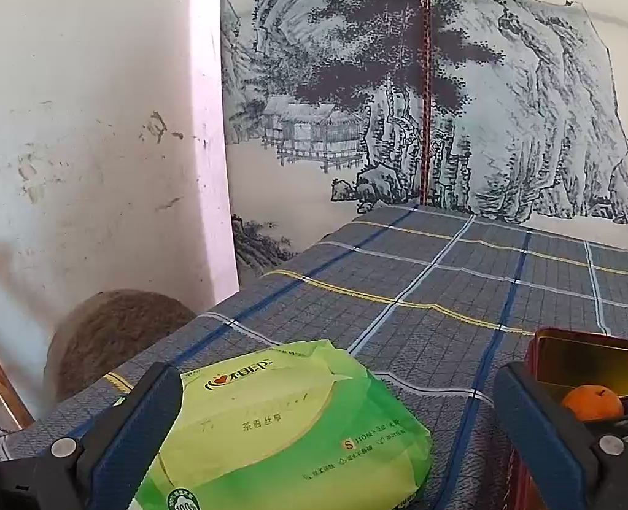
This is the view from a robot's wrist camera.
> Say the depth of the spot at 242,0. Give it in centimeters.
It's about 73.3 cm away.
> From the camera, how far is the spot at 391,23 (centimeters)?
Looks like 62.5 cm.
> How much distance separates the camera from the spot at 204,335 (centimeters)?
Estimated at 30.3 cm.
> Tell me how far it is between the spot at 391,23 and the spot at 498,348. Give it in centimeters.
Around 63.4 cm, point to point.
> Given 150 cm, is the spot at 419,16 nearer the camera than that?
Yes.
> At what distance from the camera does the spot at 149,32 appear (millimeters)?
Its depth is about 715 mm.
